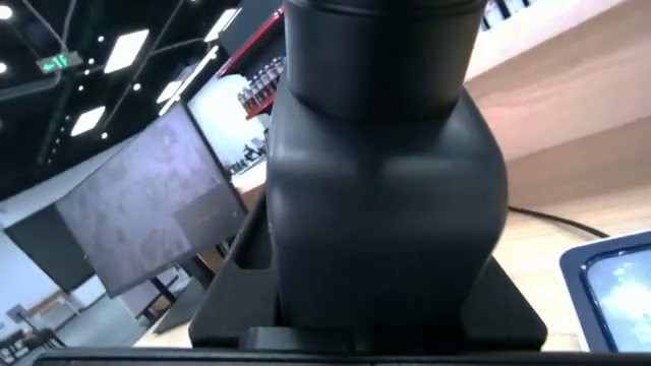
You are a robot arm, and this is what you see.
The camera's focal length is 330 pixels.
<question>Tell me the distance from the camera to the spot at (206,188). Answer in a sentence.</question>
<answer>Relative to the camera, the spot at (206,188) sits at a depth of 0.68 m.</answer>
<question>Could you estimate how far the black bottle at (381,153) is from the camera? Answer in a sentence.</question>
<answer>Seen from the camera, the black bottle at (381,153) lies at a depth of 0.05 m.</answer>
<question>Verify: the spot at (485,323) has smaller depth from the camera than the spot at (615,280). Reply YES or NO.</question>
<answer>YES</answer>
